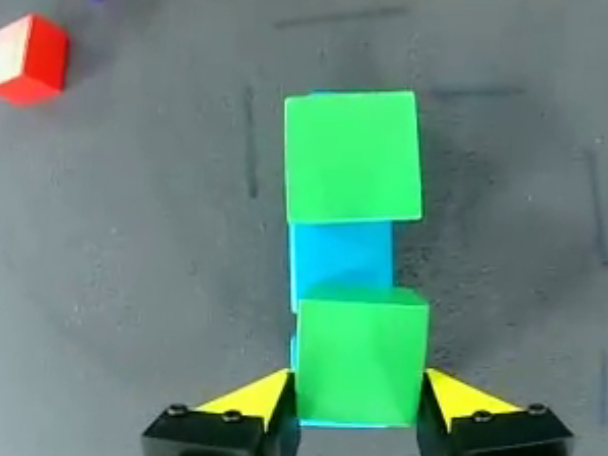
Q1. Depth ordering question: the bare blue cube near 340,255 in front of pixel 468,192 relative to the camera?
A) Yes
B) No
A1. A)

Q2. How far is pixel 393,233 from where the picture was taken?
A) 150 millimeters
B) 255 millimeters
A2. A)

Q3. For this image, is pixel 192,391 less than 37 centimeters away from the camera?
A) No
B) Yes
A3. B)

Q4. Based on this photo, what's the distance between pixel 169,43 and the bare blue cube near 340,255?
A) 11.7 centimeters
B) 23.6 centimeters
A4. A)

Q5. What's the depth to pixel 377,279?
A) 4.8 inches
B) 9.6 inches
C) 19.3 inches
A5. A)

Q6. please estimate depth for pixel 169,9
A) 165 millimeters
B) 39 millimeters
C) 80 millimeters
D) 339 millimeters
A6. A)

